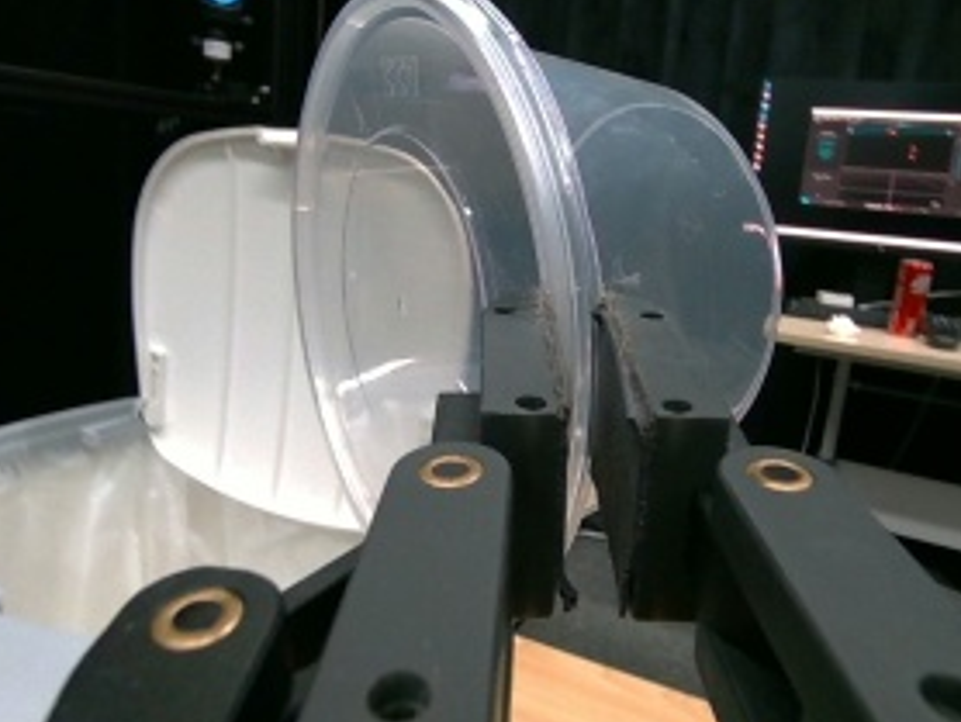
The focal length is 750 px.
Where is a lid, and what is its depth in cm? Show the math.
Location: (229, 409)
Opposite edges: (193, 135), (261, 505)
Size in the image = √((261 - 193)² + (505 - 135)²) = 376 px
Physical size ≈ 15.7 cm
Depth = focal length · physical size / size in the image = 750 · 15.7 / 376 = 31.3 cm
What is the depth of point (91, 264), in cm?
119.6
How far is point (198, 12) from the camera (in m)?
1.272
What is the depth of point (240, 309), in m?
0.313
